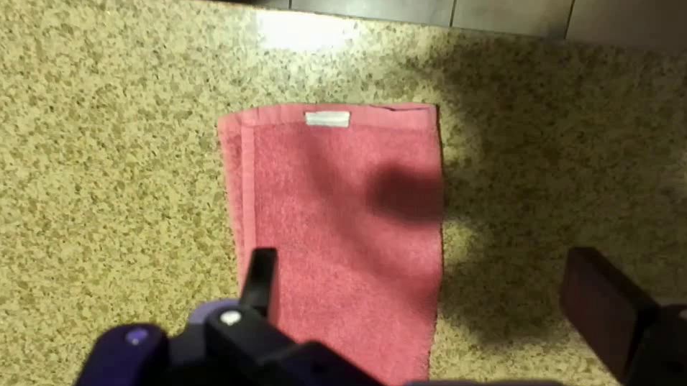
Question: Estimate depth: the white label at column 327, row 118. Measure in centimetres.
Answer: Around 35.0cm.

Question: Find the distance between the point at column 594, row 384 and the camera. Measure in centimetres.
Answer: Around 39.8cm.

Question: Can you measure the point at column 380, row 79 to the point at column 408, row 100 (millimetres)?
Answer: Around 23mm.

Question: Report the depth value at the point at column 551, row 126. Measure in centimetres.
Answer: Around 34.7cm.

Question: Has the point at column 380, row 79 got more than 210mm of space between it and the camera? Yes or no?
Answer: Yes.

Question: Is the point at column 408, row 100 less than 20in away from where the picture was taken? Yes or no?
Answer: Yes.

